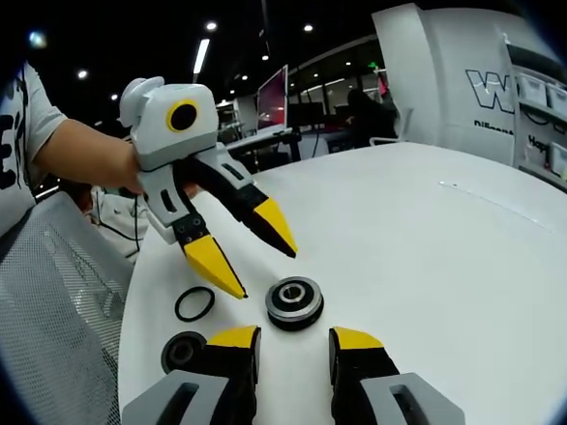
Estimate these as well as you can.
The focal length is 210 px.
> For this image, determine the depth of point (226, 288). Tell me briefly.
Maybe 0.120 m.
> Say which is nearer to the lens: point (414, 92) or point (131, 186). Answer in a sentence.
I'd say point (131, 186).
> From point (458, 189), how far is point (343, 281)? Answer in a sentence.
The distance is about 0.340 m.
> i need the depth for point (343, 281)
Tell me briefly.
Looks like 0.167 m.
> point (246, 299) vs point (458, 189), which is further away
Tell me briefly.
Point (458, 189).
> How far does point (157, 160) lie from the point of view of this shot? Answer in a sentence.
I'd estimate 0.144 m.
